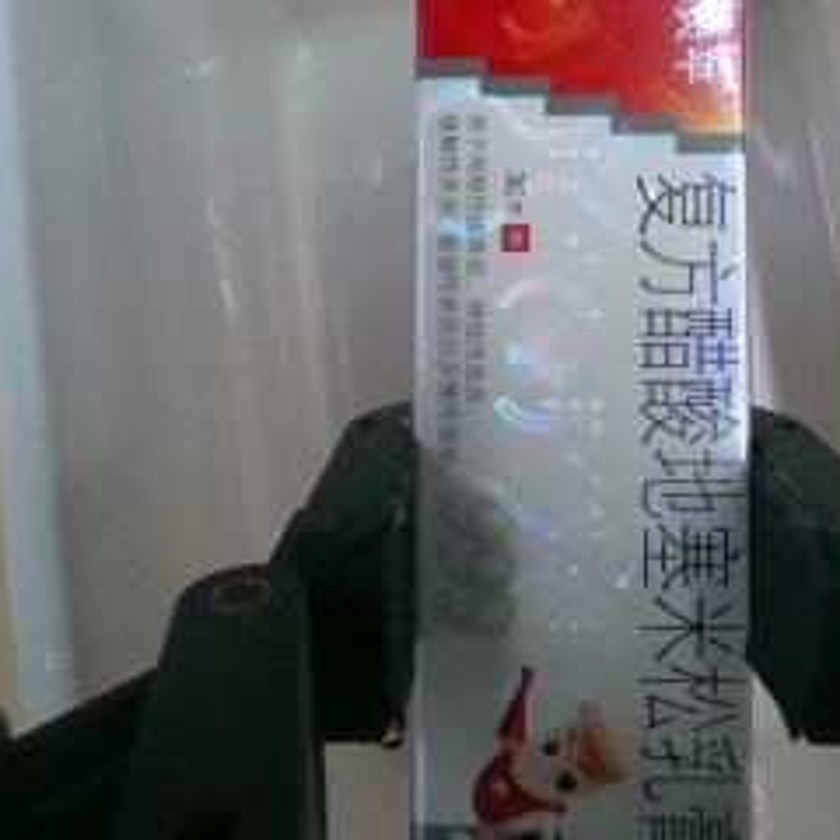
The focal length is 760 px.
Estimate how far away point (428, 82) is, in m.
0.09
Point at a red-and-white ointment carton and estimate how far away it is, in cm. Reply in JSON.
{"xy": [579, 351], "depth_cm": 9.0}
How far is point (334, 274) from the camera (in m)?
0.22
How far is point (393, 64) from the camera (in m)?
0.22
